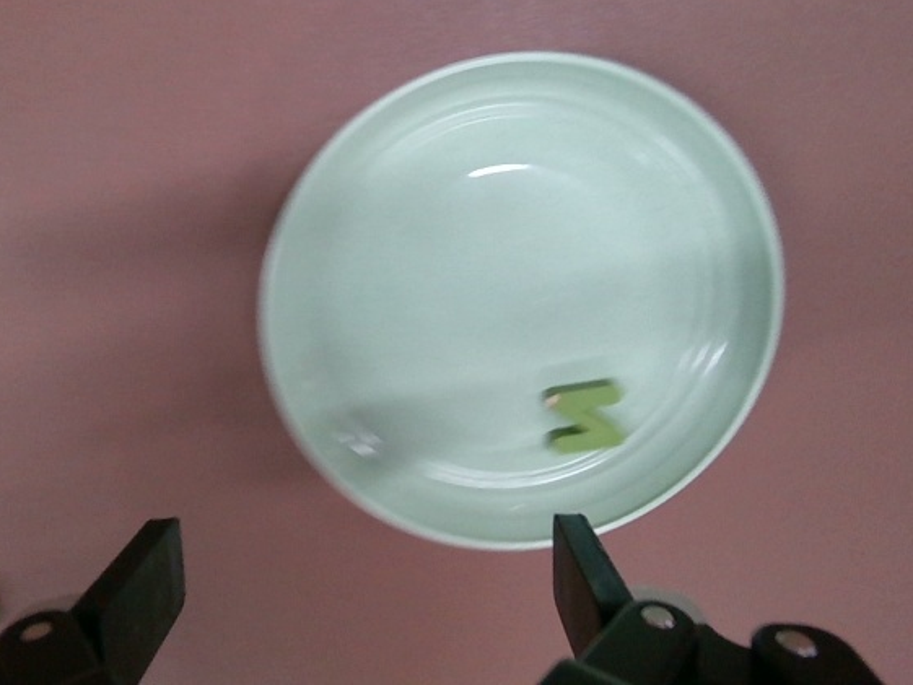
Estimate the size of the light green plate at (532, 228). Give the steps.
Physical span: about 19.8 cm
Edges: (262, 301), (781, 301)
Apparent span = 781 - 262 = 519 px
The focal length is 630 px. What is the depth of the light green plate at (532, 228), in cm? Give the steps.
Depth = focal length * physical span / apparent span = 630 * 19.8 / 519 = 24.0 cm
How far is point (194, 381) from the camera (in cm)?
27.1
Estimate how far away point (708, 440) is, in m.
0.256
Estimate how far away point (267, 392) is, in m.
0.273
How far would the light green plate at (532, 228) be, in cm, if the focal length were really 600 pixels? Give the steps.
Depth = focal length * physical span / apparent span = 600 * 19.8 / 519 = 22.9 cm
